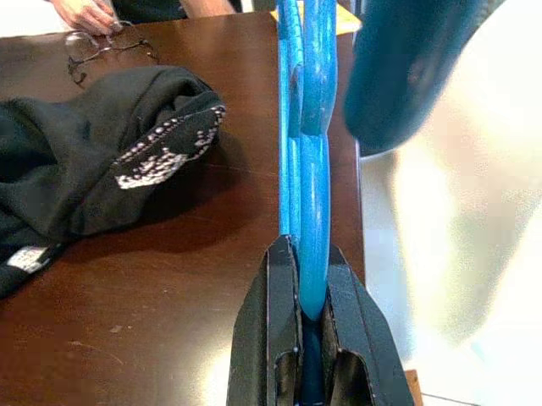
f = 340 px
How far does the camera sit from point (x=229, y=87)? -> Roughly 16.0 in.
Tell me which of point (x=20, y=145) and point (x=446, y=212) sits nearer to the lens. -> Point (x=20, y=145).
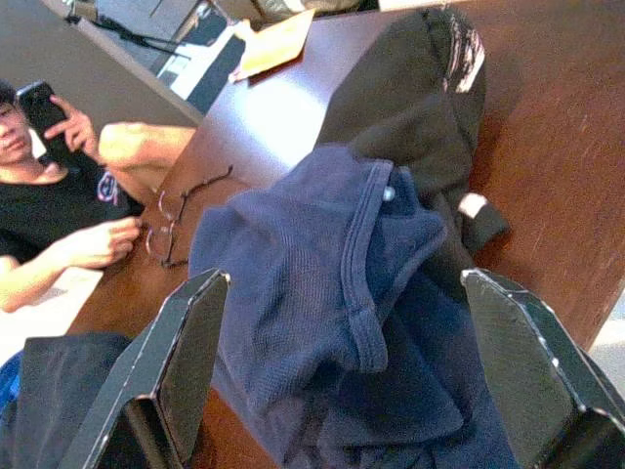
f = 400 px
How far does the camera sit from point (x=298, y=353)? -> Roughly 7.0 in.
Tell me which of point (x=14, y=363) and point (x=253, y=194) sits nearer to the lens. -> Point (x=253, y=194).
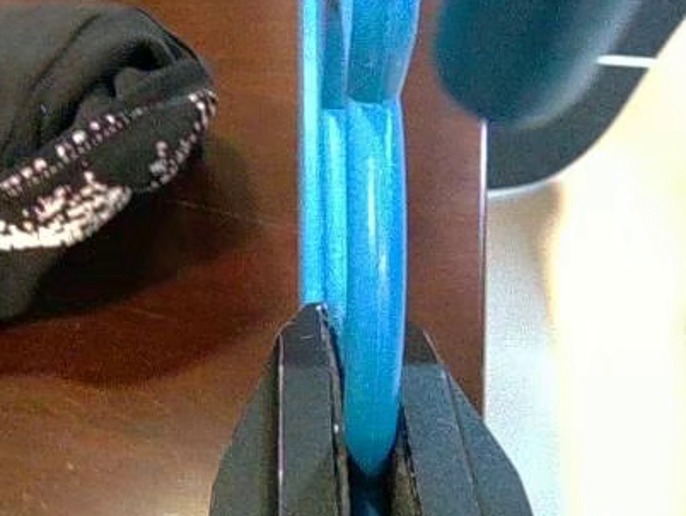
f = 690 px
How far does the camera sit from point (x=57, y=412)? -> Roughly 8.6 in.
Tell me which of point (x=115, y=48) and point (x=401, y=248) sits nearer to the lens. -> Point (x=401, y=248).
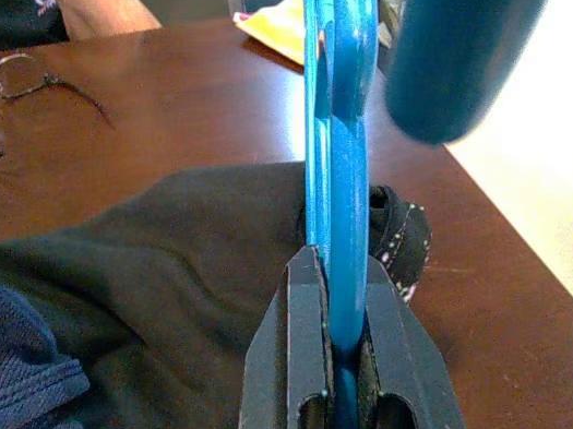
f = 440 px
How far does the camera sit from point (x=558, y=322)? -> Roughly 9.2 in.
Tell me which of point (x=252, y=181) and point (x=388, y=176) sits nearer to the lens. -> Point (x=252, y=181).
